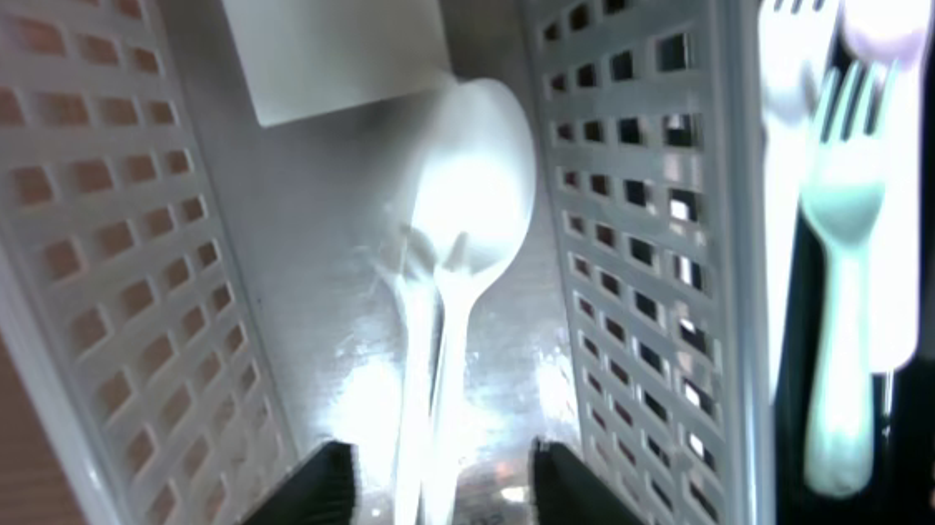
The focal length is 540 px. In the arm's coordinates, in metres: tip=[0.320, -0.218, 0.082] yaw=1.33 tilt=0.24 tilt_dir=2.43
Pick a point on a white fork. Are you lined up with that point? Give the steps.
White fork: pixel (844, 186)
Going straight down, the gripper lands at: (406, 316)
Gap right in the picture ≈ 0.140 m
Gap up in the picture ≈ 0.045 m
Picture right, in the arm's axes = (cos(yaw), sin(yaw)) = (cos(1.33), sin(1.33)) = (0.238, 0.971)
Picture up, in the arm's axes = (-sin(yaw), cos(yaw)) = (-0.971, 0.238)
Move = gap right · picture right + gap up · picture up = 0.140 · (0.238, 0.971) + 0.045 · (-0.971, 0.238) = (-0.010, 0.147) m
Goal = tip + move = (0.320, -0.218) + (-0.010, 0.147) = (0.310, -0.071) m
Length of the move = √((-0.010)² + 0.147²) = 0.147 m
Lined up (within 0.02 m)? 0.147 ≥ 0.02, so no
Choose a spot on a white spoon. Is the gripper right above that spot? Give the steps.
White spoon: pixel (479, 176)
Going straight down, the gripper lands at: (406, 316)
Gap right in the picture ≈ 0.023 m
Gap up in the picture ≈ 0.047 m
Picture right, in the arm's axes = (cos(yaw), sin(yaw)) = (cos(1.33), sin(1.33)) = (0.238, 0.971)
Picture up, in the arm's axes = (-sin(yaw), cos(yaw)) = (-0.971, 0.238)
Move = gap right · picture right + gap up · picture up = 0.023 · (0.238, 0.971) + 0.047 · (-0.971, 0.238) = (-0.040, 0.034) m
Goal = tip + move = (0.320, -0.218) + (-0.040, 0.034) = (0.280, -0.184) m
Length of the move = √((-0.040)² + 0.034²) = 0.052 m
Lined up (within 0.02 m)? 0.052 ≥ 0.02, so no
